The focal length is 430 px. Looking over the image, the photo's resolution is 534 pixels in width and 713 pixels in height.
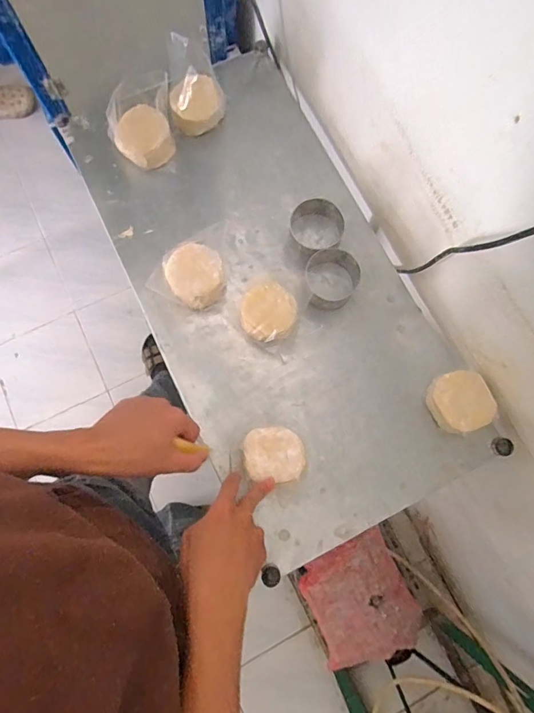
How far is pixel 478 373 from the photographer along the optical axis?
60.3 centimetres

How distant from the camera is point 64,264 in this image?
1486 mm

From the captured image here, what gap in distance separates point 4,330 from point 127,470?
48.90 inches

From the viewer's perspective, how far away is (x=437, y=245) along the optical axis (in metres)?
0.591

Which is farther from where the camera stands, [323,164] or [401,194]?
[323,164]

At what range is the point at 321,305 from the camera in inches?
26.02

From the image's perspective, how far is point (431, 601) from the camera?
45.18 inches

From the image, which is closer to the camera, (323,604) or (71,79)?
(71,79)

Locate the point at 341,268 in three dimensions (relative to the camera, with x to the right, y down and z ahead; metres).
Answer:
(0.114, -0.135, 0.659)

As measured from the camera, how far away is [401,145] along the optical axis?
57.4 centimetres

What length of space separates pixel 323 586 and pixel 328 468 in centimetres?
60.7

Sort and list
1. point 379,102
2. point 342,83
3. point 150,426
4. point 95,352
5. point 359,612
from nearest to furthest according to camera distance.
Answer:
point 150,426 < point 379,102 < point 342,83 < point 359,612 < point 95,352

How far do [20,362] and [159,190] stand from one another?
977mm

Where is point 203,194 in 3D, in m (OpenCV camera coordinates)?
(-0.104, -0.267, 0.708)

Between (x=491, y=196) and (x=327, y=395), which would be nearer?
(x=491, y=196)

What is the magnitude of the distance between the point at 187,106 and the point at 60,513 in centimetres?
62.5

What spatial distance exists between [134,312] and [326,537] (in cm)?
109.2

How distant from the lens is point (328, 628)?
1.057 meters

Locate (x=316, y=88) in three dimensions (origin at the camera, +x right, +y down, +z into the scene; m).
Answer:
(0.085, -0.461, 0.742)

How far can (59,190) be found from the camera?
153.3 centimetres

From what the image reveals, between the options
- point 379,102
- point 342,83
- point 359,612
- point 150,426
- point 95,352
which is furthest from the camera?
point 95,352

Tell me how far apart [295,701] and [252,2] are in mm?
1658

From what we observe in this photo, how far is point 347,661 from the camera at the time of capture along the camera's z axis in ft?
3.451
